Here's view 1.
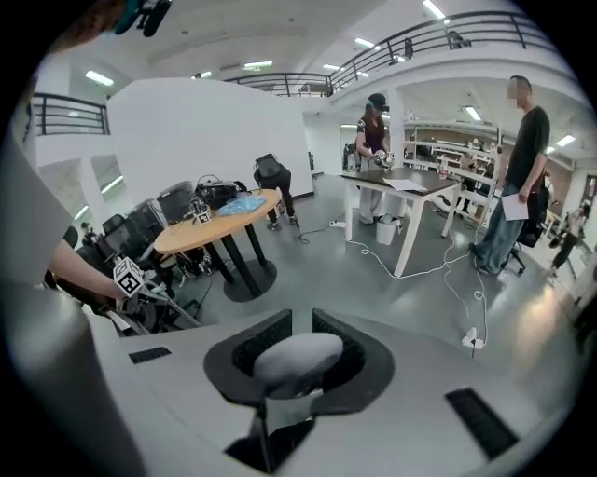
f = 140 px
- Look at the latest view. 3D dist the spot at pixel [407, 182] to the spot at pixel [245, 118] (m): 3.0
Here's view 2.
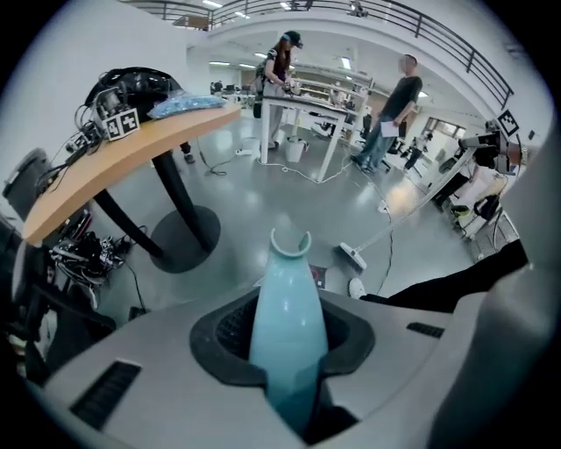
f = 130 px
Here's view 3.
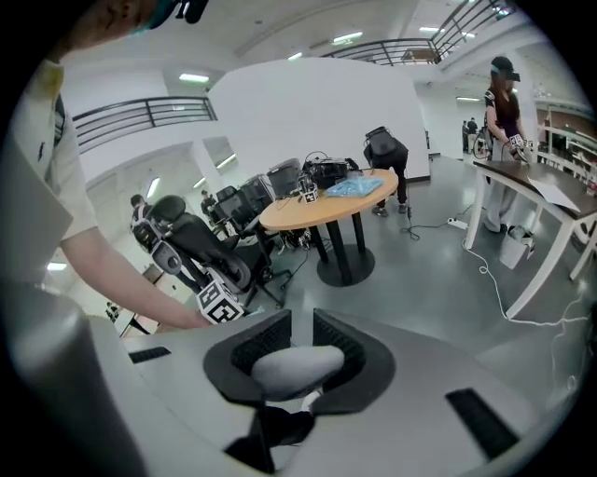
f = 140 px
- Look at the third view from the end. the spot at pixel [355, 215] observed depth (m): 2.2
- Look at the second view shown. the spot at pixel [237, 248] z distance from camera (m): 0.9
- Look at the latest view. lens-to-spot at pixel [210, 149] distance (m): 2.9
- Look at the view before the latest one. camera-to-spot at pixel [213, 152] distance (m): 1.7
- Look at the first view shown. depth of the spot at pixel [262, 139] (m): 2.4
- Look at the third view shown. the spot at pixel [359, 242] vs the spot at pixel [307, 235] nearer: spot at pixel [359, 242]
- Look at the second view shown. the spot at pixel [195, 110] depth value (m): 0.3
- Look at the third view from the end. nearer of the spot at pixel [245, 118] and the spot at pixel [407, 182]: spot at pixel [407, 182]
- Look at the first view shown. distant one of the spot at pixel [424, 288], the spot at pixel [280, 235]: spot at pixel [280, 235]
